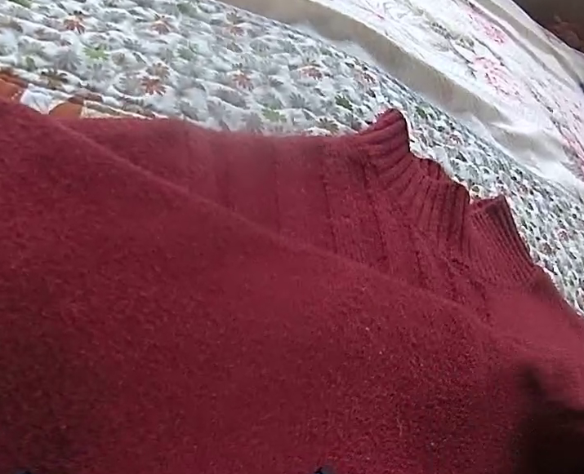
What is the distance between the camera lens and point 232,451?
0.123m

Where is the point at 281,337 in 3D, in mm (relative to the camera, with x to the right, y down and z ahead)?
(-3, 31, 156)

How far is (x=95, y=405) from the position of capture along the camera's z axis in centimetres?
11.0

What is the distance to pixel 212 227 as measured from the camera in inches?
6.85

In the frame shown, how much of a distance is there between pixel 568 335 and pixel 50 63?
36.0cm

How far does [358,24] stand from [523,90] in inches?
14.79

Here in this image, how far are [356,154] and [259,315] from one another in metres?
0.131

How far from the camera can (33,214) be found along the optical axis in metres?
0.128

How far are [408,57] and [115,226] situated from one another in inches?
14.83

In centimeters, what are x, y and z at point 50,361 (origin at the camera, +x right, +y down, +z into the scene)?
(-5.8, 2.9, 10.8)

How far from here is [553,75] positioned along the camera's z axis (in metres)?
0.860

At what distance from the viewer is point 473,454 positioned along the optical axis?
0.569 ft

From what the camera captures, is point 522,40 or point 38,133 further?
point 522,40

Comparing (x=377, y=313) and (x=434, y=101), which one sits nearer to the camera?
(x=377, y=313)

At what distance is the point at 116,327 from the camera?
12.5cm

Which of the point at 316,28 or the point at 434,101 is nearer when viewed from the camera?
the point at 316,28

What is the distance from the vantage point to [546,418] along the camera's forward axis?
0.202m
